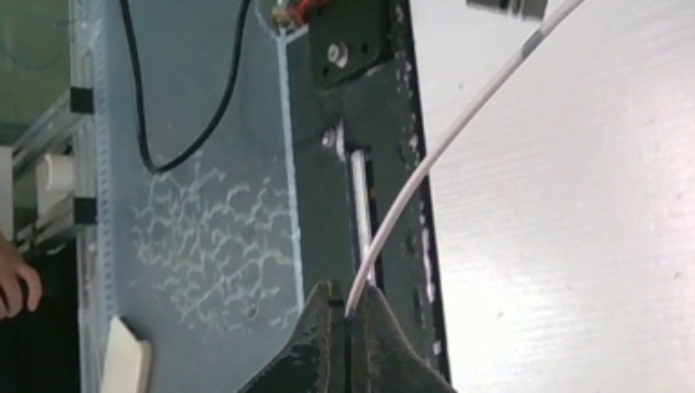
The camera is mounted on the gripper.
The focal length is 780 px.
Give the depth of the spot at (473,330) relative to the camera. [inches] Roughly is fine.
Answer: ~15 in
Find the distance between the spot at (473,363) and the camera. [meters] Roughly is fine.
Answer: ~0.39 m
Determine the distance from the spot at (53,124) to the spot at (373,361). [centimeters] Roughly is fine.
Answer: ~89 cm
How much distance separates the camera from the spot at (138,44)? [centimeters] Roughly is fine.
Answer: ~76 cm
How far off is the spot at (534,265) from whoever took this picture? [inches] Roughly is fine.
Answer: ~14 in
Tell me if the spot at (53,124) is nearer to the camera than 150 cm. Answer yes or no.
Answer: yes
